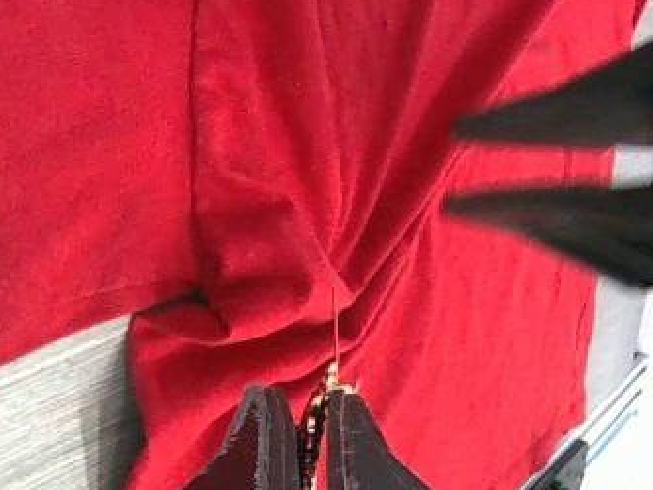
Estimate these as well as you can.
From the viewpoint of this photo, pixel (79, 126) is 220 millimetres away.
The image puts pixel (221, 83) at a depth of 257 millimetres.
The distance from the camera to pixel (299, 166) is 298 millimetres.
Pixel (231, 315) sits 256 millimetres from the camera.
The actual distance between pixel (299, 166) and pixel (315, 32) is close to 49 millimetres.
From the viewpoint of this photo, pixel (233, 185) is 269 millimetres away.
